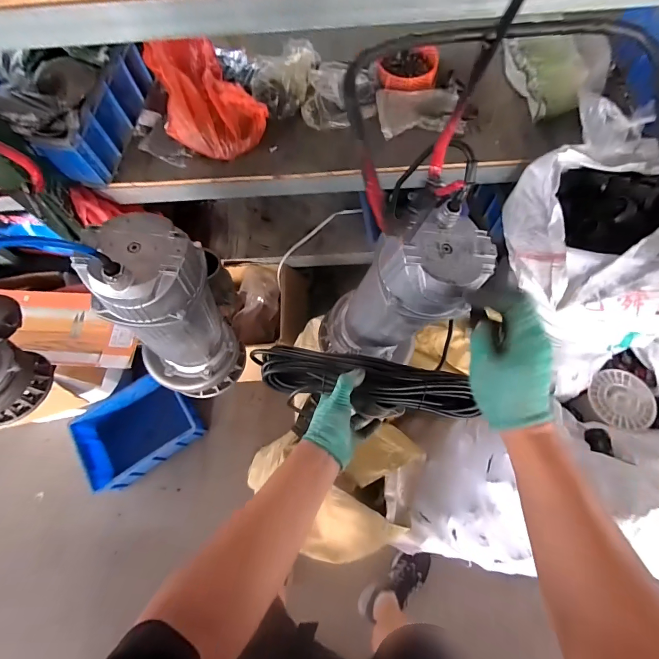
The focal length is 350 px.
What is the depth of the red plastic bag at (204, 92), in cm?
88.0
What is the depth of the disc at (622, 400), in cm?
116.7
